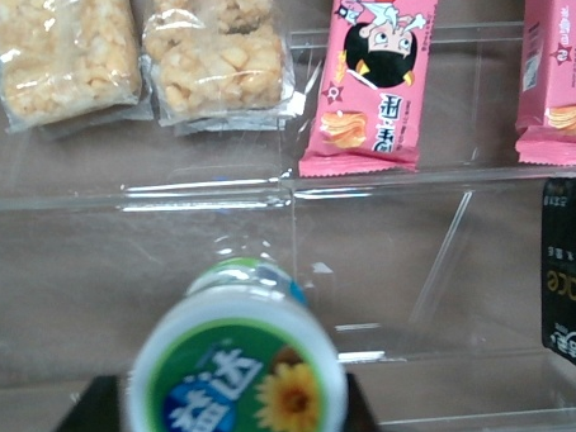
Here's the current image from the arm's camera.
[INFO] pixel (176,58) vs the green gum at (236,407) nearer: green gum at (236,407)
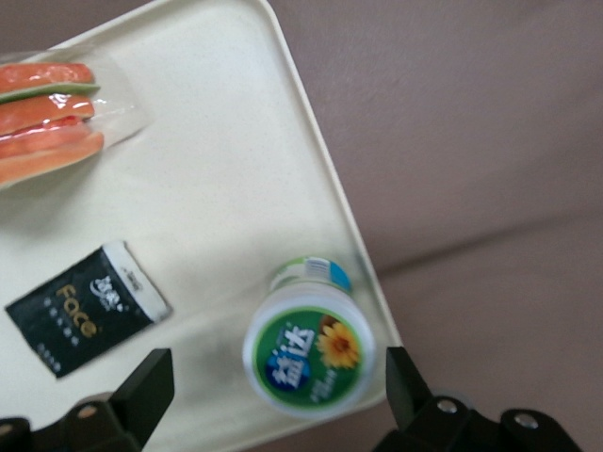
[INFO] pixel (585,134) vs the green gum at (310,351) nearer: green gum at (310,351)
